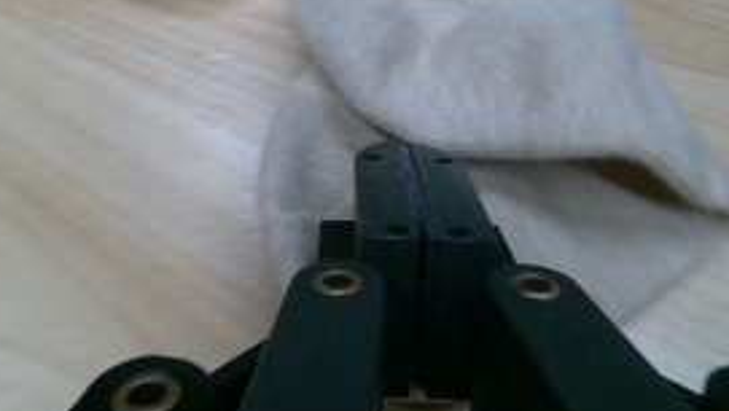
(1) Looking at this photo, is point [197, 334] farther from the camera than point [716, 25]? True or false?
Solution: False
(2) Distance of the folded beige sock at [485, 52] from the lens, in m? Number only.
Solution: 0.116
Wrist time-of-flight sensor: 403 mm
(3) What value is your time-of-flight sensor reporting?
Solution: 403 mm
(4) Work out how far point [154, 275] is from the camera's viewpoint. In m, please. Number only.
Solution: 0.109
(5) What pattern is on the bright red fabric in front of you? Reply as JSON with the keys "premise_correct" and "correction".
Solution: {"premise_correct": false, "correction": "The fabric is not bright red; it is a plain pale beige or grey."}
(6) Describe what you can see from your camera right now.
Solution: My black gripper is in the foreground with its two fingers together. Beyond it, a folded piece of pale beige or grey fabric, possibly a sock, lies on a light wood-grain surface.
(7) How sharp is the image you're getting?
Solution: Soft and somewhat blurry
